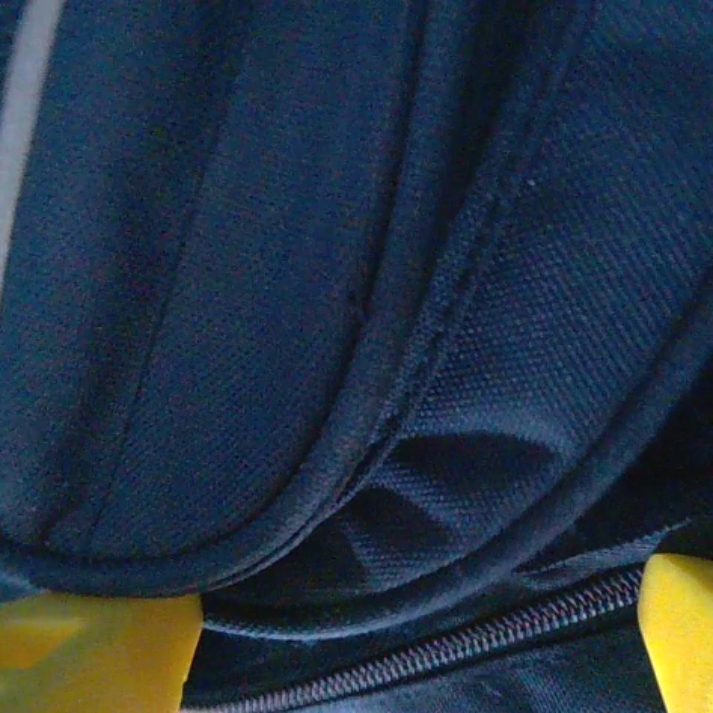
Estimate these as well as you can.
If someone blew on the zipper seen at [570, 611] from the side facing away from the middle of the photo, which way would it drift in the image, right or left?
left
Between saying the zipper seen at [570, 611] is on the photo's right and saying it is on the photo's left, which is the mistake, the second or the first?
the second
